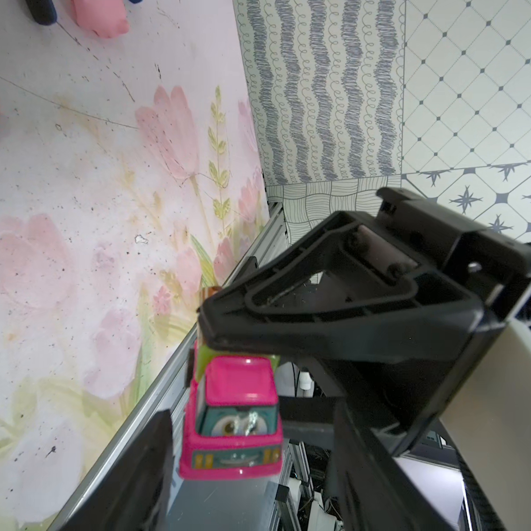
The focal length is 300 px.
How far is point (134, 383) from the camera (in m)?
0.301
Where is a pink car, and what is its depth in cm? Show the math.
Position in the image: (232, 419)
Opposite edges: (185, 415), (281, 420)
Size in pixels = sqrt((281 - 185)^2 + (420 - 415)^2) = 96 px
Physical size: about 2.7 cm
Depth = focal length * physical size / size in pixels = 300 * 2.7 / 96 = 8.4 cm
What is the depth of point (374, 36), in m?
0.506
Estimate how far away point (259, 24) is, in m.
0.561
